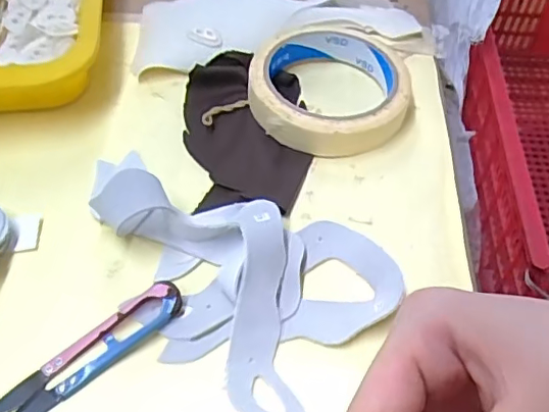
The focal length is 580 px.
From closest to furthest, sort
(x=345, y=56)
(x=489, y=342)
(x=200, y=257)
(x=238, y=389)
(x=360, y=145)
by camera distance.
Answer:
(x=489, y=342) < (x=238, y=389) < (x=200, y=257) < (x=360, y=145) < (x=345, y=56)

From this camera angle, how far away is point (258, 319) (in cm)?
27.8

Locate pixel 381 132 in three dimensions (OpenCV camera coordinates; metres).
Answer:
(0.062, -0.043, 0.340)

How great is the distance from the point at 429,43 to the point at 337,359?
0.809ft

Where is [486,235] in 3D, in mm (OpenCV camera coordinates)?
(274, 38, 757)

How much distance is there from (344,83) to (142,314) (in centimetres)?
21.0

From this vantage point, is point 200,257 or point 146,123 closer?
point 200,257

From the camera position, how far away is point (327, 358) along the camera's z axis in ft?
0.899

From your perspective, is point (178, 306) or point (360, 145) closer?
point (178, 306)

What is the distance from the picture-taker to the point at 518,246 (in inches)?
25.70

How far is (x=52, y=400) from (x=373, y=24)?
0.320 metres

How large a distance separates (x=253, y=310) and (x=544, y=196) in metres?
0.674

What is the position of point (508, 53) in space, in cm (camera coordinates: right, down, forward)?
(41.2, -26.8, 102.8)

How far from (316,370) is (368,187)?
0.113 meters

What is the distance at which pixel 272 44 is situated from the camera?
378 millimetres

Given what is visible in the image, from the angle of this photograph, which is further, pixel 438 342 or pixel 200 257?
pixel 200 257

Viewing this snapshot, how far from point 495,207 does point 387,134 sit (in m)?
0.444

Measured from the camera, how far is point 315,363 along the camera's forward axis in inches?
10.77

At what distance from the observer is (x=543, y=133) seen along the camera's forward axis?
2.959 ft

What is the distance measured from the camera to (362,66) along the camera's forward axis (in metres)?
0.395

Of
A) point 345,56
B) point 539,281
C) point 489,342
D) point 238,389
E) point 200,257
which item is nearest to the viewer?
point 489,342

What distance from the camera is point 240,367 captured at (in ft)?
0.883

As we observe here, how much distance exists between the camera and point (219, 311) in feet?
0.925
